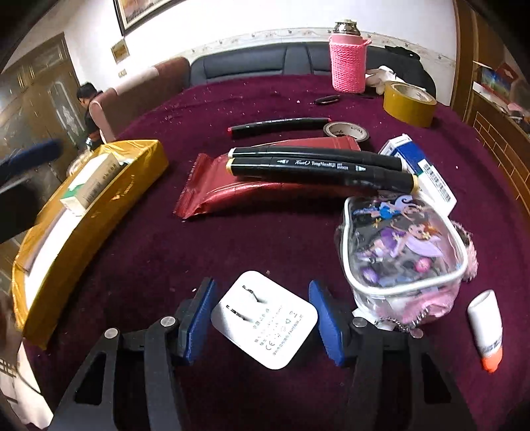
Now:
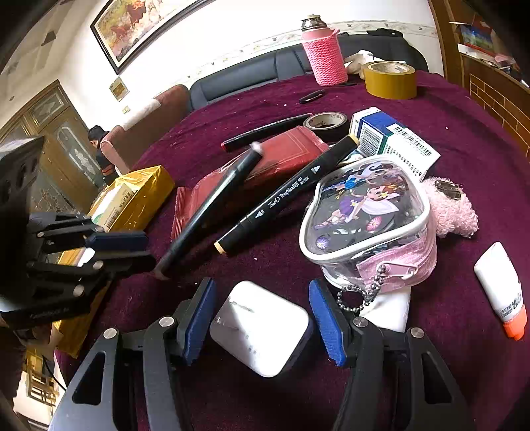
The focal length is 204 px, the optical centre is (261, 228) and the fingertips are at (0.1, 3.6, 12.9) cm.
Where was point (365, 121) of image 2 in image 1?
[399, 151]
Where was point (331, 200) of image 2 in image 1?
[368, 227]
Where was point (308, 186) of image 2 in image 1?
[331, 197]
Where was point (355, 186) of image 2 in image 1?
[393, 217]
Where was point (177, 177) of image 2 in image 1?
[172, 157]
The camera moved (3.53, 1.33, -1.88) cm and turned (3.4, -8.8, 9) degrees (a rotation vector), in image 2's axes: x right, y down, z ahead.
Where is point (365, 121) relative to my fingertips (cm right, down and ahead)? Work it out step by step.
Same point in image 1: (399, 151)
Lens distortion: too large to triangulate
Depth by eye: about 13.4 cm
Right of the camera: about 8.4 cm
Down from the camera: about -8.7 cm
Offset = (right, down, depth) - fingertips = (8.4, -8.7, 13.4) - (0.1, 3.6, 12.9) = (8.3, -12.3, 0.5) cm
If I closed now, would that point be between the fingertips? no
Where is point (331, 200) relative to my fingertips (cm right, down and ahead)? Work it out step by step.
Same point in image 1: (368, 227)
Lens distortion: too large to triangulate
Depth by eye: about 11.7 cm
Right of the camera: about 4.2 cm
Down from the camera: about -1.7 cm
Offset = (right, down, depth) - fingertips = (4.2, -1.7, 11.7) - (0.1, 3.6, 12.9) = (4.1, -5.3, -1.2) cm
If I closed now, would that point be between the fingertips? no
